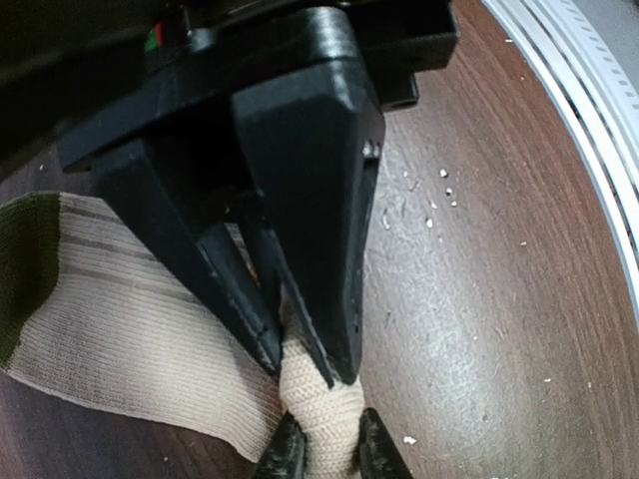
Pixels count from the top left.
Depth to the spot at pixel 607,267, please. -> 14.1cm
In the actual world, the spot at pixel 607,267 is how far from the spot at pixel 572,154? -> 6.7cm
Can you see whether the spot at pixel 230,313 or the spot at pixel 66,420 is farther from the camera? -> the spot at pixel 66,420
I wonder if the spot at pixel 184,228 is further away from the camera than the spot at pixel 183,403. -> no
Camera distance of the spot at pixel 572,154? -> 15.2cm
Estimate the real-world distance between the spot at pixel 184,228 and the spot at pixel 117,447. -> 10.4cm
